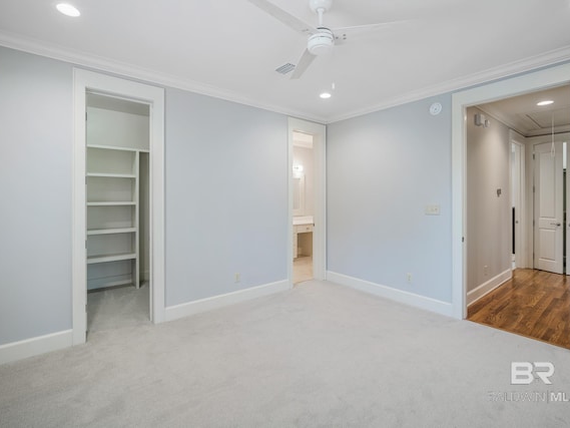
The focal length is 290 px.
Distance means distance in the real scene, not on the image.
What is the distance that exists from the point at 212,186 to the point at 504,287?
4.48 metres

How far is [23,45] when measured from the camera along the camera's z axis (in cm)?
241

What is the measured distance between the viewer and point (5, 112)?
7.81ft

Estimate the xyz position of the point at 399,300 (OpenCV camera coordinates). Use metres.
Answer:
(1.48, 1.11, 3.76)

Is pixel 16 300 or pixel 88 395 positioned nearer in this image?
pixel 88 395

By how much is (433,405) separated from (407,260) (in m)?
2.03

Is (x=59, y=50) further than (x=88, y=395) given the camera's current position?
Yes

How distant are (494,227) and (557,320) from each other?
1449 mm

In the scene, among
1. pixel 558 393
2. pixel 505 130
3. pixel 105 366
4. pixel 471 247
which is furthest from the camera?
pixel 505 130

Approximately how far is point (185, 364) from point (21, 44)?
289 centimetres

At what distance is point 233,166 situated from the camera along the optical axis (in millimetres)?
3691

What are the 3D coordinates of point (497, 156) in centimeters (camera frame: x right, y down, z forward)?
(314, -84, 426)

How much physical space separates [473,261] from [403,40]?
2.86 meters

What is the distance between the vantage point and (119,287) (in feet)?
14.7

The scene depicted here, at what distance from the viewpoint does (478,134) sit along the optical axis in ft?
12.4

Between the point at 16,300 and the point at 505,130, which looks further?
the point at 505,130

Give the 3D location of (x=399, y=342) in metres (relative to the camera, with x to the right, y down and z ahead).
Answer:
(1.06, 1.19, 2.69)

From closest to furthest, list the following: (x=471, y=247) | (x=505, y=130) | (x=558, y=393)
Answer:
(x=558, y=393), (x=471, y=247), (x=505, y=130)

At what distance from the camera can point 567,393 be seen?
6.41 feet

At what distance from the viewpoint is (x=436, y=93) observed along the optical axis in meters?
3.35

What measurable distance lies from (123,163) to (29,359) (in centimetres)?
301

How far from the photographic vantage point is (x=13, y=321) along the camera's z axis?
8.02 ft

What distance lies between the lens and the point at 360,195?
4.26 metres
